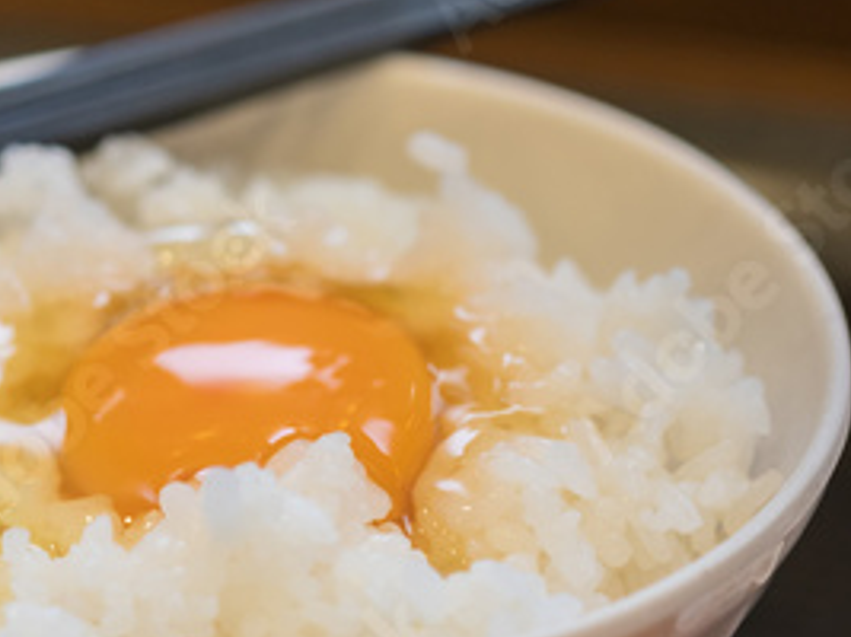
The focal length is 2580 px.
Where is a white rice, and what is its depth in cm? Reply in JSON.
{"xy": [310, 498], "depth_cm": 26.0}
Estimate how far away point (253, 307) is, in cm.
30.2
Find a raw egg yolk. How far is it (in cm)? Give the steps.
Location: (243, 393)
Edges: (68, 409), (428, 374)
Apparent size = √((428 − 68)² + (409 − 374)²) = 362 px
True size ≈ 4.0 cm
Distance from the camera = focal length × true size / apparent size = 2580 × 4.0 / 362 = 28.5 cm
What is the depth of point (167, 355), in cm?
29.2
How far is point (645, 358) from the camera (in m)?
0.285
